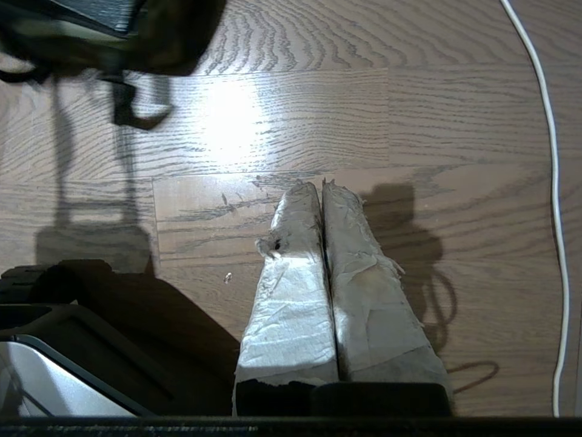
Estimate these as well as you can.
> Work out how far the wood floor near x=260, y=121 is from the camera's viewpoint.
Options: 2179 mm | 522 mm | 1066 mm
522 mm
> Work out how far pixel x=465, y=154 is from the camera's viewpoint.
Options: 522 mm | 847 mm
522 mm
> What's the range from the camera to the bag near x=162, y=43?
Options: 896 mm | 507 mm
507 mm
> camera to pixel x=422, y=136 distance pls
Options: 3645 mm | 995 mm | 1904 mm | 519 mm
519 mm
